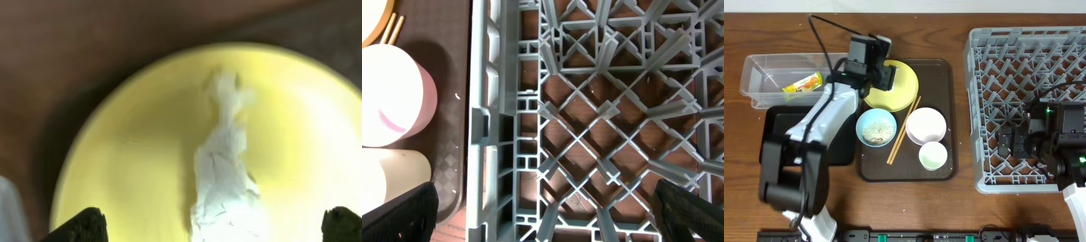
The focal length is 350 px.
> How far away from the fingertips is the yellow plate at (317, 144)? Give it in cm. Digits only.
12.0
